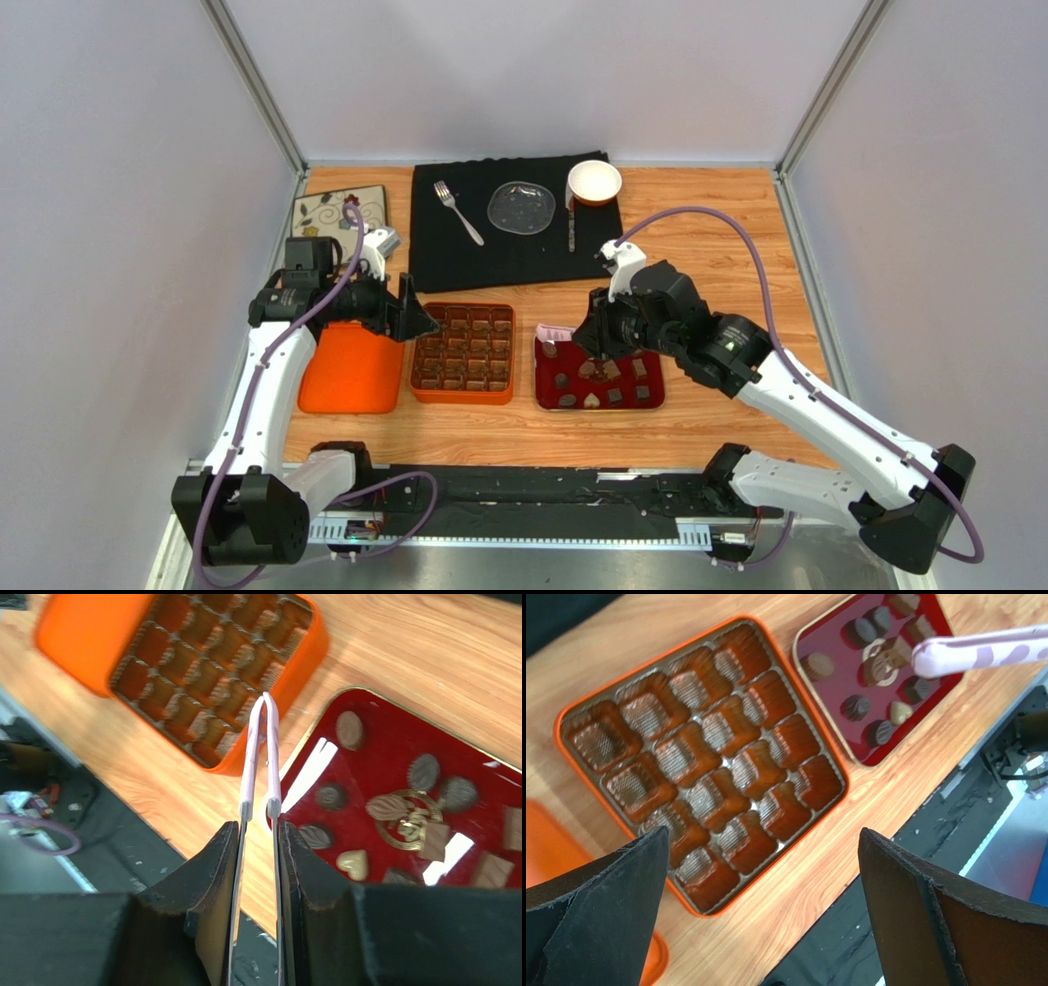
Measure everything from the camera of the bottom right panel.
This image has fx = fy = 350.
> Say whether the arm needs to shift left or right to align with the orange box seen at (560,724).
left
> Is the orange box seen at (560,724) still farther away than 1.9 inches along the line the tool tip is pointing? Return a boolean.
true
